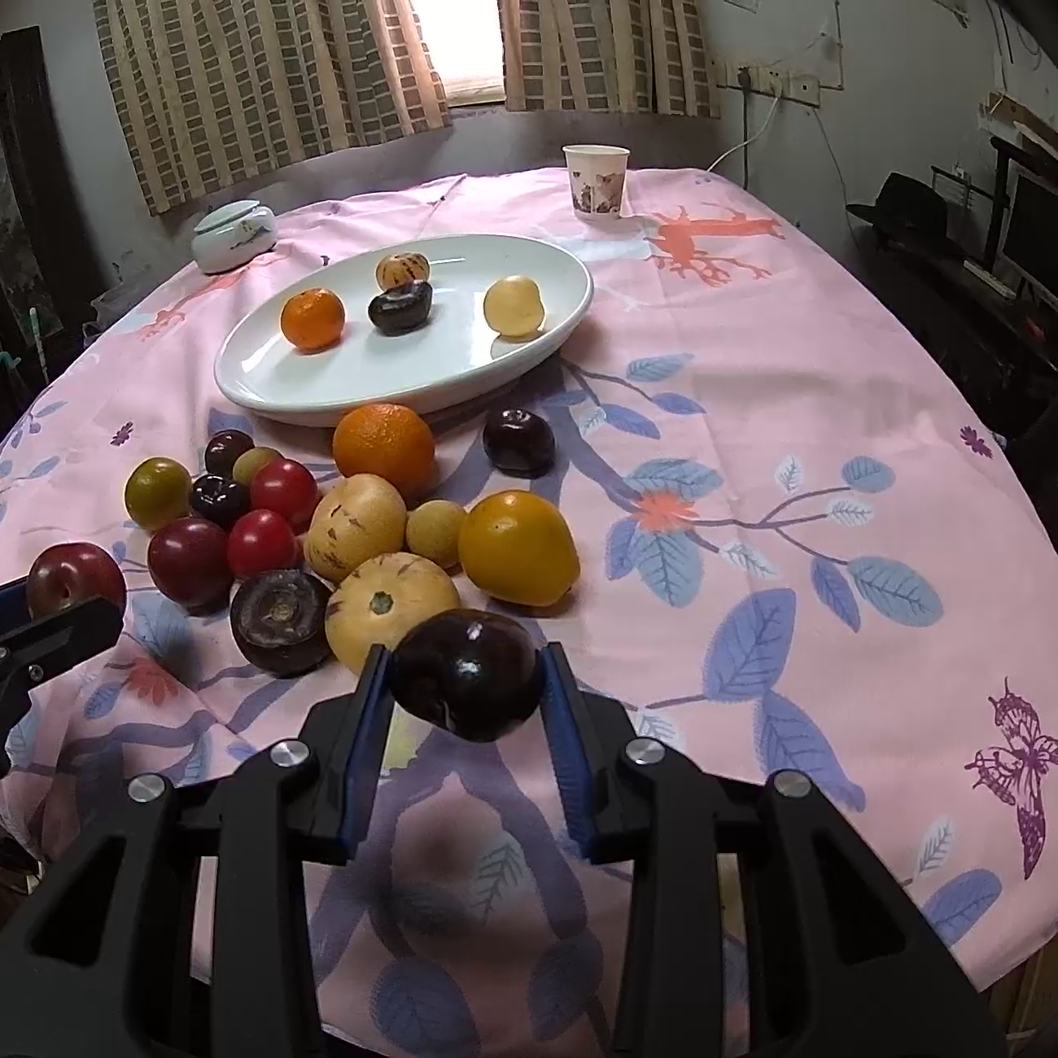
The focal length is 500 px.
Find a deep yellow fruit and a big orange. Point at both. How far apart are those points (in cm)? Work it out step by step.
Deep yellow fruit: pixel (514, 541), depth ≈ 16.0 cm
Big orange: pixel (387, 442), depth ≈ 20.1 cm
Difference across the image ≈ 6.2 cm
Depth difference = 20.1 − 16.0 = 4.1 cm
Total distance = √(difference across the image² + depth difference²) = √(6.2² + 4.1²) = 7.4 cm
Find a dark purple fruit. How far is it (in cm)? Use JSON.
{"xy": [469, 674], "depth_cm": 9.8}
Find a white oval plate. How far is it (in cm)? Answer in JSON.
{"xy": [256, 351], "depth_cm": 32.7}
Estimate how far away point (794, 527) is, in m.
0.17
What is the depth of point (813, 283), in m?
0.30
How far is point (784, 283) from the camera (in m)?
0.30
